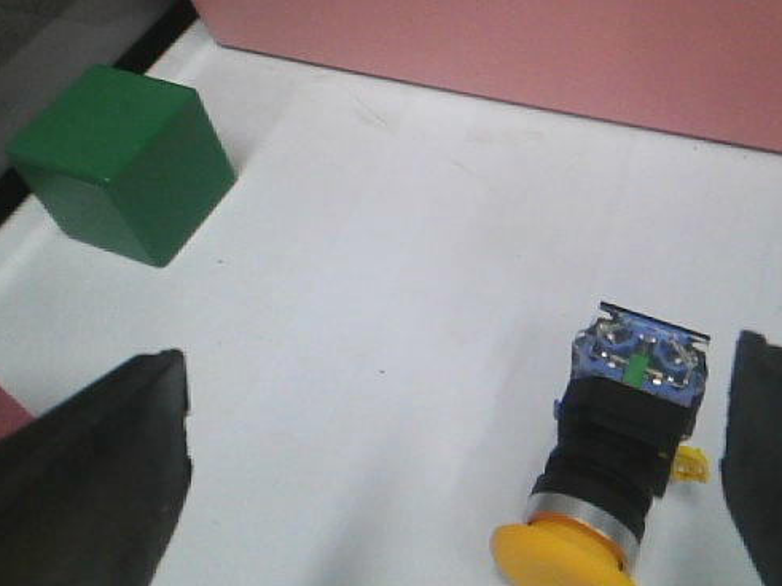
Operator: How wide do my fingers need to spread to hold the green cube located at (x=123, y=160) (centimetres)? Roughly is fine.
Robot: Side to side, the width of the green cube located at (x=123, y=160) is about 7 cm.
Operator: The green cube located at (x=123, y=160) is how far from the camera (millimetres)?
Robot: From the viewpoint of this photo, the green cube located at (x=123, y=160) is 259 mm away.
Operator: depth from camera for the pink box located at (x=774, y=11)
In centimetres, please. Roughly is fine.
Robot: From where the picture was taken, the pink box located at (x=774, y=11) is about 24 cm away.
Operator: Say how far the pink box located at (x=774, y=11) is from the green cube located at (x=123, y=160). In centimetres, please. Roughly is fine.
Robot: The Euclidean distance from the pink box located at (x=774, y=11) to the green cube located at (x=123, y=160) measures 21 cm.
